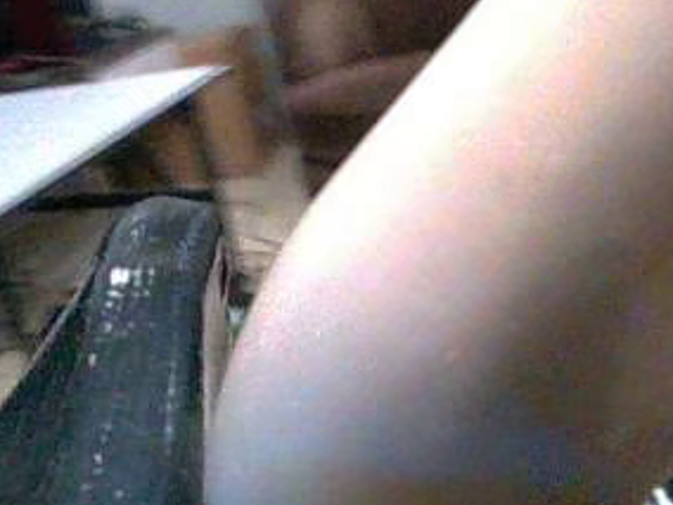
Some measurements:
Report the depth value at the surface at x=174, y=380. Measure in mm. Digits only.
65
Taking depth into account, what's the distance between the surface at x=579, y=280 and the surface at x=669, y=193 (mm)? Digits only.
8
how far is the surface at x=74, y=340 from the surface at x=671, y=29 in real life
Measure in mm. Digits only.
45
Looking at this photo, what's the depth of the surface at x=74, y=340 (mm)? Digits only.
67
Work out how far the surface at x=337, y=183 is from the camera's viewpoint. Measure in mm. Digits only.
66
Report the depth value at the surface at x=95, y=340. Measure in mm. Digits only.
67
Based on this photo, what's the distance between the surface at x=174, y=380 and the surface at x=95, y=340 (mm)? Digits only.
6
What's the distance from my viewpoint to the surface at x=579, y=280 (mm)? Digits only.
66
